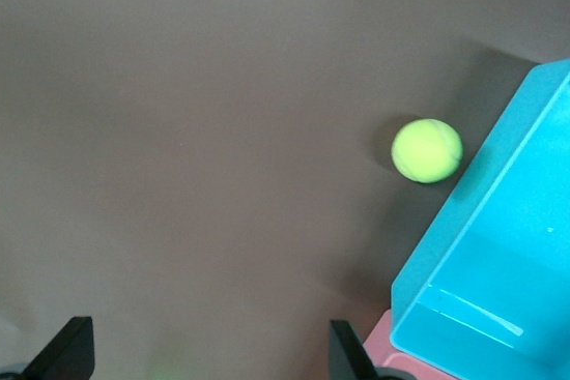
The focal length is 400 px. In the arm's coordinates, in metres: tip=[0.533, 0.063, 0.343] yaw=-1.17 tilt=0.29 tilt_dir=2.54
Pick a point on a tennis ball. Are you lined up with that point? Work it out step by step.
Tennis ball: pixel (426, 150)
Spot straight below the gripper: (299, 156)
Gap right in the image ≈ 0.135 m
Gap up in the image ≈ 0.021 m
Image right, in the arm's axes = (cos(yaw), sin(yaw)) = (cos(-1.17), sin(-1.17)) = (0.390, -0.921)
Image up, in the arm's axes = (-sin(yaw), cos(yaw)) = (0.921, 0.390)
Move = gap right × image right + gap up × image up = 0.135 × (0.390, -0.921) + 0.021 × (0.921, 0.390) = (0.072, -0.116) m
New position = tip + move = (0.533, 0.063) + (0.072, -0.116) = (0.605, -0.053) m
Distance to move = √(0.072² + (-0.116)²) = 0.137 m
Lined up (within 0.02 m)? 0.137 ≥ 0.02, so no
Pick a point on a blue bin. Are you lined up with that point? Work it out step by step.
Blue bin: pixel (487, 274)
Spot straight below the gripper: (299, 156)
Gap right in the image ≈ 0.229 m
Gap up in the image ≈ -0.134 m
Image right, in the arm's axes = (cos(yaw), sin(yaw)) = (cos(-1.17), sin(-1.17)) = (0.390, -0.921)
Image up, in the arm's axes = (-sin(yaw), cos(yaw)) = (0.921, 0.390)
Move = gap right × image right + gap up × image up = 0.229 × (0.390, -0.921) + (-0.134) × (0.921, 0.390) = (-0.034, -0.263) m
New position = tip + move = (0.533, 0.063) + (-0.034, -0.263) = (0.499, -0.200) m
Distance to move = √((-0.034)² + (-0.263)²) = 0.265 m
Lined up (within 0.02 m)? 0.265 ≥ 0.02, so no
